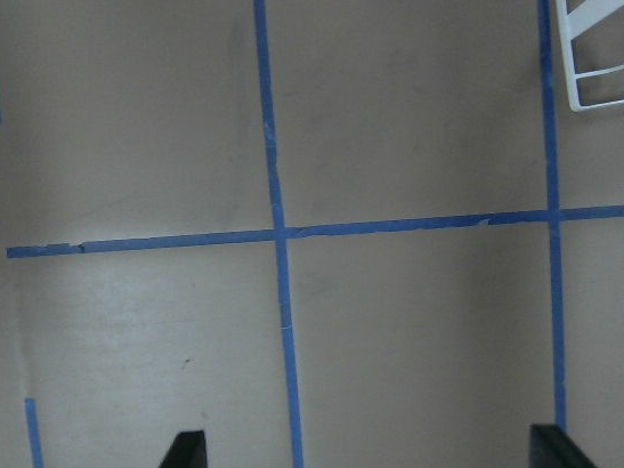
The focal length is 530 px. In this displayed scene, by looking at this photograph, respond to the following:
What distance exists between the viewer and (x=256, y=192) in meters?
0.47

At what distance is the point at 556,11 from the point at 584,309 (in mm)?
255

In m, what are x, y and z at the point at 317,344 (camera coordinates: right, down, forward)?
(0.005, 0.099, 0.476)

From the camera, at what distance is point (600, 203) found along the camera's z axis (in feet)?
1.48

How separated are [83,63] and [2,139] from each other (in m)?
0.10

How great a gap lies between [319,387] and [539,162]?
0.28 metres

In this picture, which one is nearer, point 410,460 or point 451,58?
point 451,58

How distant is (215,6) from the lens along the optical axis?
0.46 metres

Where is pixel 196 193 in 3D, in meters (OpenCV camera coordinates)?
(-0.102, -0.036, 0.473)

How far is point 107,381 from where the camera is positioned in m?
0.49

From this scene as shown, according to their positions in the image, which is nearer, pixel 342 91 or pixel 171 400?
pixel 342 91

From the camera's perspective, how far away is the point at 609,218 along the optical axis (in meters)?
0.45

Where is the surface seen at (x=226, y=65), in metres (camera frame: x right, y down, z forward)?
(-0.073, -0.145, 0.463)

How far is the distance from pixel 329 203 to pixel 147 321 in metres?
0.20

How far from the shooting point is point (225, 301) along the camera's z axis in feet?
1.57

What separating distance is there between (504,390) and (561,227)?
153mm

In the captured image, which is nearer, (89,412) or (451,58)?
(451,58)

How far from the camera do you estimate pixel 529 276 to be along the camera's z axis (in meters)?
0.46

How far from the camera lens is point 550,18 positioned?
0.44 m

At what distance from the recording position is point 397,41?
0.45 m

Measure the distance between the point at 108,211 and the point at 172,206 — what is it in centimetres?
5.8
